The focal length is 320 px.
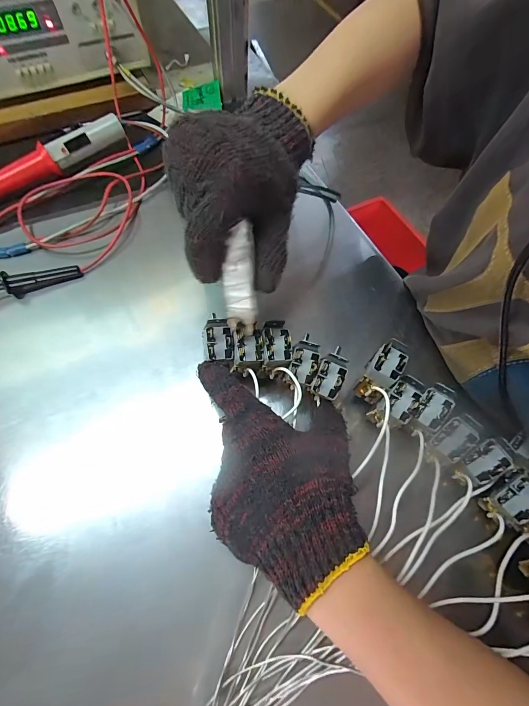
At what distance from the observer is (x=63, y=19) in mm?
415

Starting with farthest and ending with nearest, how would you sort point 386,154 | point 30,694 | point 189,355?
point 386,154 > point 189,355 > point 30,694

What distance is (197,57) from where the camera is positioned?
592 mm

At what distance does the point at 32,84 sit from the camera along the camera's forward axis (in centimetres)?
44.9

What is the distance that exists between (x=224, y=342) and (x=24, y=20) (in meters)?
0.503

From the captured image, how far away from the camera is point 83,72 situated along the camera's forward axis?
0.466 meters

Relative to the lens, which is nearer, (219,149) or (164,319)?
(219,149)

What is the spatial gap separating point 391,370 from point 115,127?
47.9 centimetres

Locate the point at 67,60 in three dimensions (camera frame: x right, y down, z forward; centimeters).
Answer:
(-27.9, -41.3, 45.1)

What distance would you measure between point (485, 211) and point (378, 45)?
177 mm

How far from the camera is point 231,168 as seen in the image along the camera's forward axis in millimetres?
196

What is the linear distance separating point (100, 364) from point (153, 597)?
26.98 inches

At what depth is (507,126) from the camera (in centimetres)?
22.9

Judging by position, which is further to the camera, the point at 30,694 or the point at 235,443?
the point at 30,694

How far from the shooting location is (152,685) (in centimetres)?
67.7

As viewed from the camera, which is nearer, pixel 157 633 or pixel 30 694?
pixel 30 694

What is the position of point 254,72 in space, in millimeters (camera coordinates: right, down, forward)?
(-23, -674, 768)

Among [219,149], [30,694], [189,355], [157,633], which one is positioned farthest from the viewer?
[189,355]

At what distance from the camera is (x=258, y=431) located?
232 millimetres

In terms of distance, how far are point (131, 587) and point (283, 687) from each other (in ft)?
2.758

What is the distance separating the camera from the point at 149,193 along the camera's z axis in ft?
1.387

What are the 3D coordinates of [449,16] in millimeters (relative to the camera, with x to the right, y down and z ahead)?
(139, -253, 241)

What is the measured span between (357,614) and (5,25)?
70.8 cm
